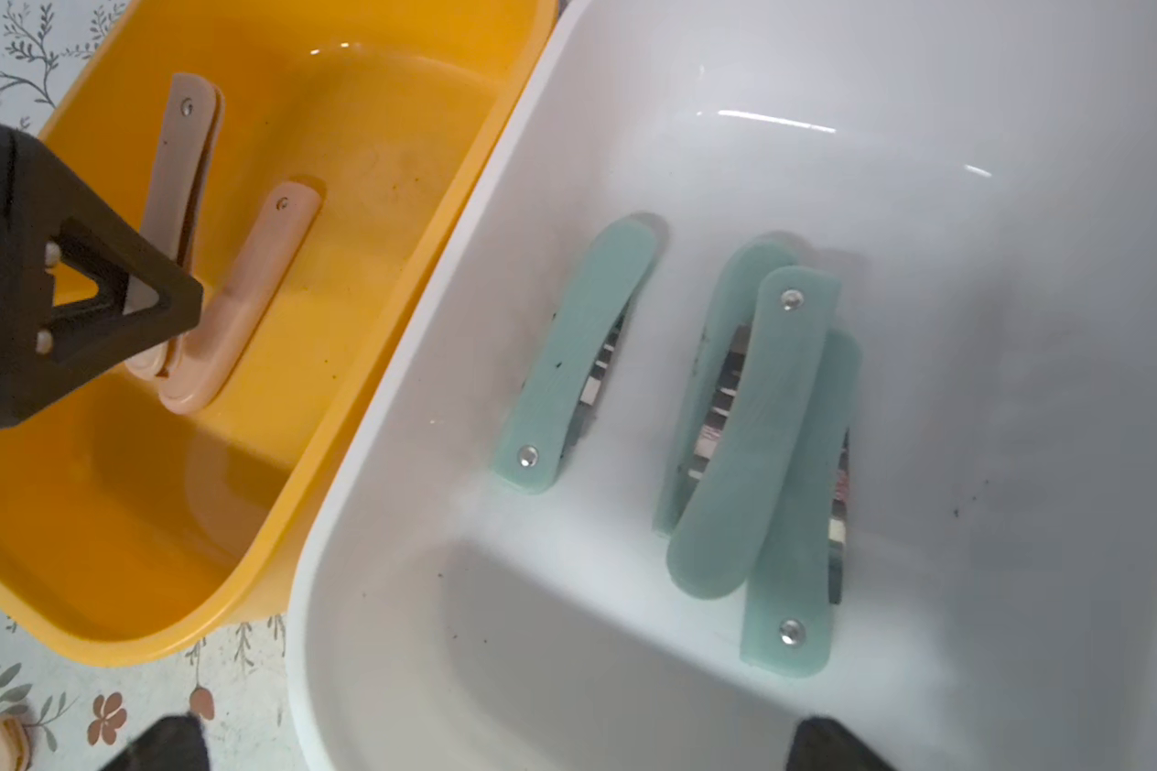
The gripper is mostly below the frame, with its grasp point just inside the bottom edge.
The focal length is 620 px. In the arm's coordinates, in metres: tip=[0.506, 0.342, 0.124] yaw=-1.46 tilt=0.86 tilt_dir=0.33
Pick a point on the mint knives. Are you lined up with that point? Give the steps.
Mint knives: pixel (748, 428)
Spot straight below the gripper: (582, 711)
Error right in the picture ≈ 0.054 m
Error up in the picture ≈ 0.073 m
Picture right, in the arm's axes = (cos(yaw), sin(yaw)) = (cos(-1.46), sin(-1.46)) = (0.111, -0.994)
Picture up, in the arm's axes = (-sin(yaw), cos(yaw)) = (0.994, 0.111)
Move = error right · picture right + error up · picture up = 0.054 · (0.111, -0.994) + 0.073 · (0.994, 0.111) = (0.079, -0.046) m
Goal = tip + move = (0.506, 0.342) + (0.079, -0.046) = (0.585, 0.296) m
Length of the move = √(0.079² + (-0.046)²) = 0.091 m
Lined up (within 0.02 m)? 0.091 ≥ 0.02, so no
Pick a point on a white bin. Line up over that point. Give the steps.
White bin: pixel (862, 9)
Spot straight below the gripper: (582, 711)
Error right in the picture ≈ 0.098 m
Error up in the picture ≈ 0.183 m
Picture right, in the arm's axes = (cos(yaw), sin(yaw)) = (cos(-1.46), sin(-1.46)) = (0.111, -0.994)
Picture up, in the arm's axes = (-sin(yaw), cos(yaw)) = (0.994, 0.111)
Move = error right · picture right + error up · picture up = 0.098 · (0.111, -0.994) + 0.183 · (0.994, 0.111) = (0.193, -0.077) m
Goal = tip + move = (0.506, 0.342) + (0.193, -0.077) = (0.699, 0.265) m
Length of the move = √(0.193² + (-0.077)²) = 0.208 m
Lined up before the move (within 0.02 m)? 0.208 ≥ 0.02, so no
